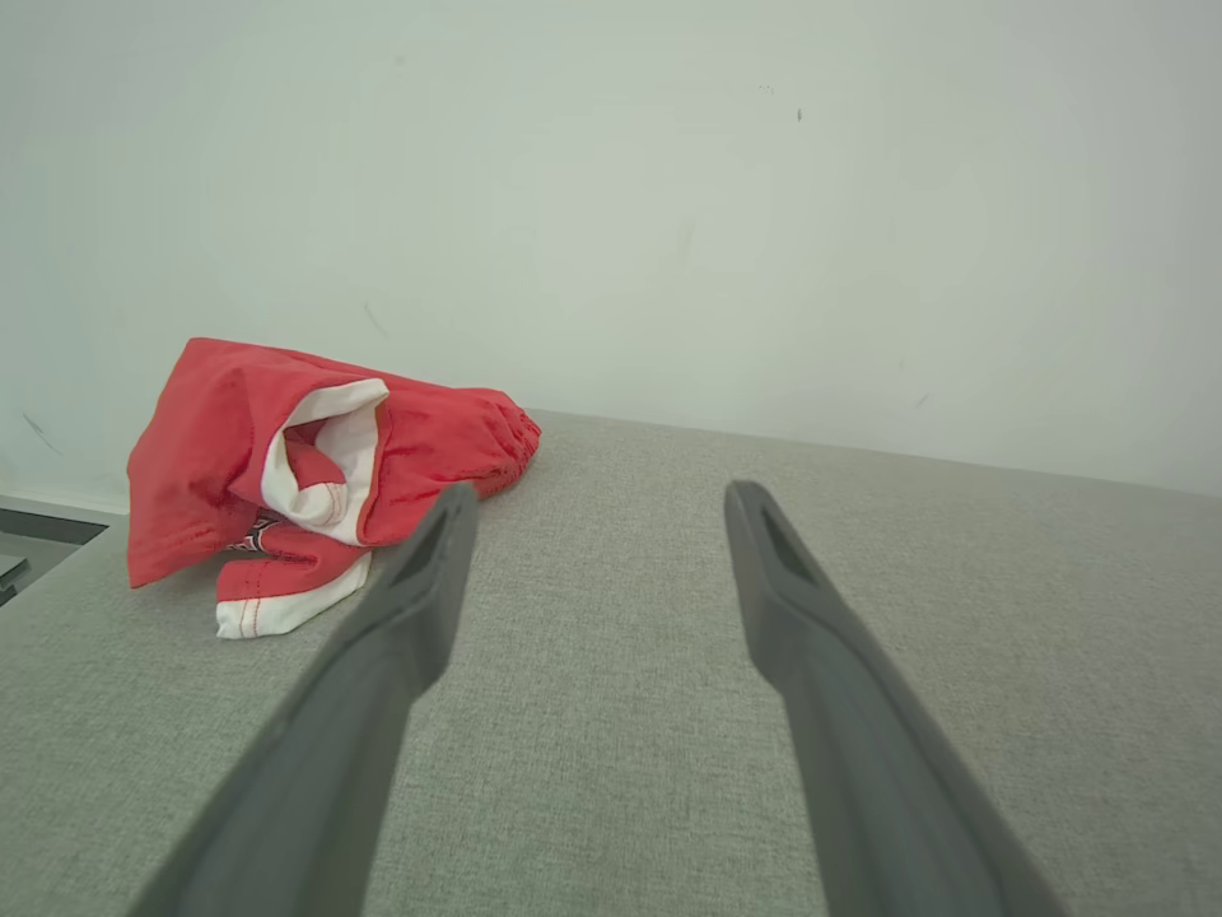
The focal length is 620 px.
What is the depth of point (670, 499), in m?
0.38
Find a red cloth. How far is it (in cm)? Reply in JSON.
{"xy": [302, 450], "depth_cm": 28.6}
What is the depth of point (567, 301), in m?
0.63
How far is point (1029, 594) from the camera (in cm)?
32.1
